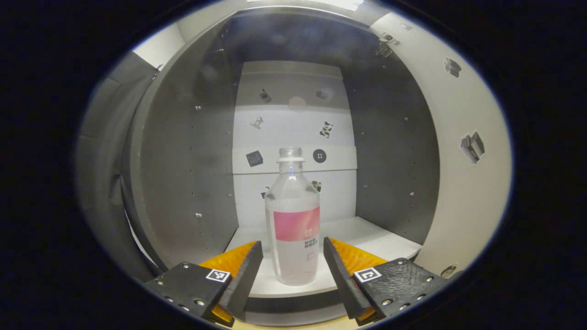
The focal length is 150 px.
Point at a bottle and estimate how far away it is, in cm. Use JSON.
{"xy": [292, 197], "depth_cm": 14.4}
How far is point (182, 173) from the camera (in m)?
0.14
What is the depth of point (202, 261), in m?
0.14
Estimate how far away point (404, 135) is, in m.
0.24
